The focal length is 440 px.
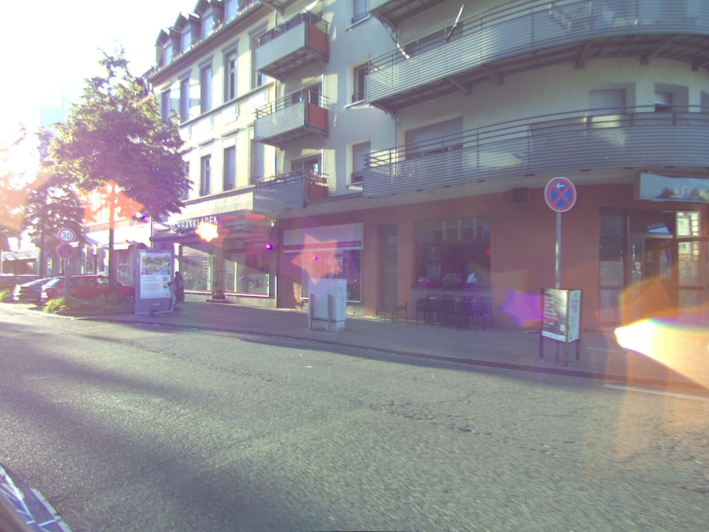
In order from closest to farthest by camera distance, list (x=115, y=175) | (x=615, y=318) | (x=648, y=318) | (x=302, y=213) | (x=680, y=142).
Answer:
(x=680, y=142) → (x=615, y=318) → (x=648, y=318) → (x=302, y=213) → (x=115, y=175)

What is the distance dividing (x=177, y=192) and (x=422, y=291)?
12.0 meters

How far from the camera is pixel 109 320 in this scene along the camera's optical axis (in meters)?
15.5

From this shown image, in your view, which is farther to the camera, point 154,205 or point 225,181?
point 225,181

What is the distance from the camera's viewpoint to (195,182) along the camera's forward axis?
24.1 meters

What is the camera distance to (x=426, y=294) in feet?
45.3

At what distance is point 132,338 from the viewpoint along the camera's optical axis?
10857 millimetres

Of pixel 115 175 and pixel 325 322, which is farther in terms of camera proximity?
pixel 115 175

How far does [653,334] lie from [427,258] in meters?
6.31

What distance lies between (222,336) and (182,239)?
12115 mm

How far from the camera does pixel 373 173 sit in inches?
532

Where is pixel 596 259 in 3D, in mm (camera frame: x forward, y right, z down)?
(11005, 6087, -161)

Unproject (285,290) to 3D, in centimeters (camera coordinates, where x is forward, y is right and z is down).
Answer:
(1860, -289, 97)

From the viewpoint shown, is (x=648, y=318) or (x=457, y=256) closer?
(x=648, y=318)

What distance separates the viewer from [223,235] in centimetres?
1936

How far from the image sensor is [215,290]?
76.0 feet

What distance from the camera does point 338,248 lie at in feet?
53.4

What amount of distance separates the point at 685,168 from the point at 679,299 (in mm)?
3507

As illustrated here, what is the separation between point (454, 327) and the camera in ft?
39.3

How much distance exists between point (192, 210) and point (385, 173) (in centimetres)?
1480

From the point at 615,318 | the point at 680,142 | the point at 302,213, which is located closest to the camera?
the point at 680,142

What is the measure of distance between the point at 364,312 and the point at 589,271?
24.0ft

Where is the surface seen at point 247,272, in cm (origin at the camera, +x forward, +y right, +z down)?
(2450, -587, 33)
